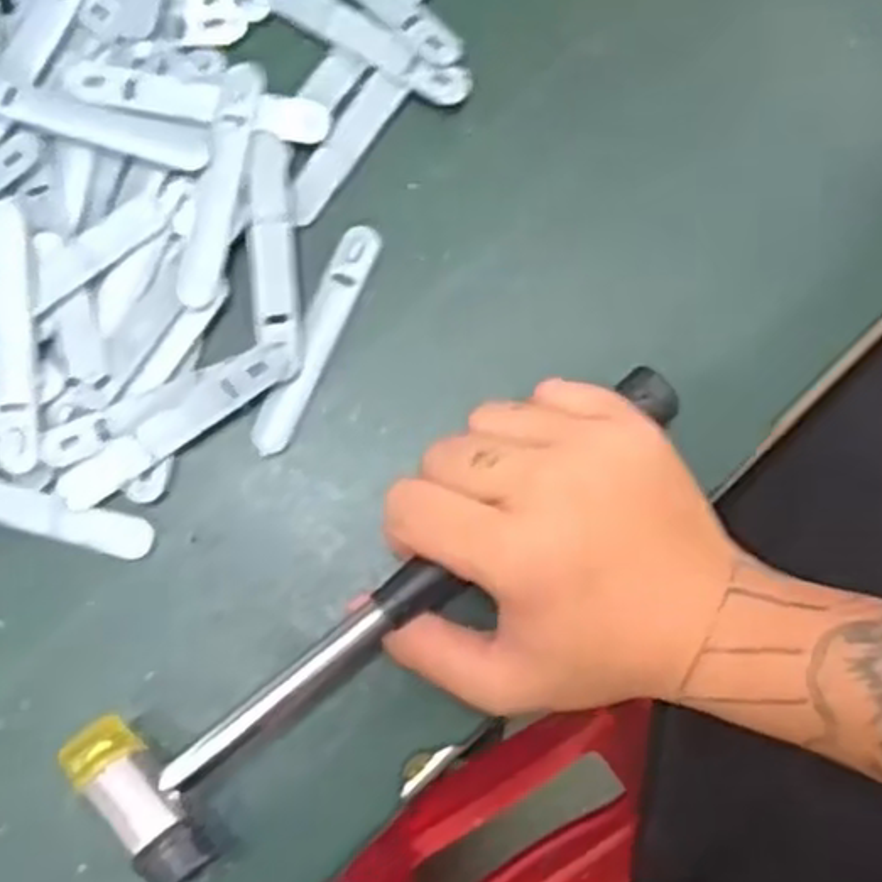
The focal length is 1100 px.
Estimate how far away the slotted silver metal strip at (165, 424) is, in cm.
40.8
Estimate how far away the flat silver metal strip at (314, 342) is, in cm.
42.3
